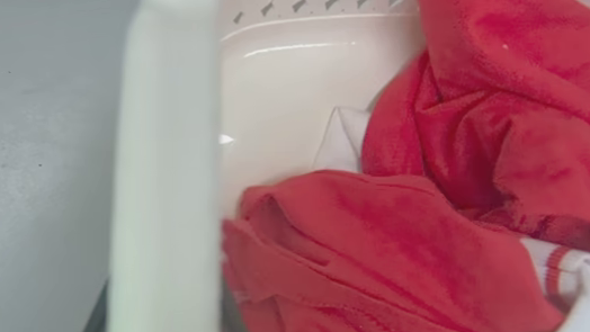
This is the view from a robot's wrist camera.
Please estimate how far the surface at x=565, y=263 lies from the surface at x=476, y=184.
Around 45 millimeters.

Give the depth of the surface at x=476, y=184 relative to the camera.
Roughly 245 millimeters.

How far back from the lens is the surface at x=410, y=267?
Around 223 millimeters.

